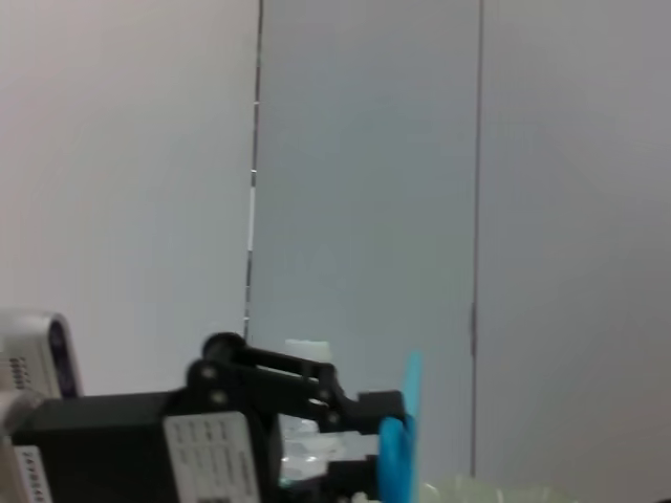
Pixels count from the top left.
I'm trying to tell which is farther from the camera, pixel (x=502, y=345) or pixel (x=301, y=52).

Pixel (x=301, y=52)

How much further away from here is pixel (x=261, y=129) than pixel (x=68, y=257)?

0.156 m

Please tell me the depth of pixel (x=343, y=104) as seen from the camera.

0.779 m

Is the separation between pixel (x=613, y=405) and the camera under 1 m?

Yes

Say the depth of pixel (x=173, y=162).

0.834 m

